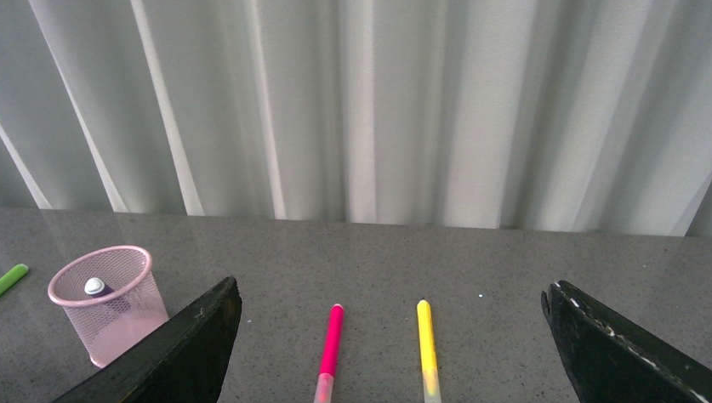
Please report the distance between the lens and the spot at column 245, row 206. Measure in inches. About 27.9 inches.
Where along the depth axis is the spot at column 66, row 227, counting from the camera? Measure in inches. About 25.9 inches.
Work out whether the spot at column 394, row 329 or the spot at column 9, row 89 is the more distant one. The spot at column 9, row 89.
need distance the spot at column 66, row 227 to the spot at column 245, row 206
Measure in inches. About 11.9 inches.
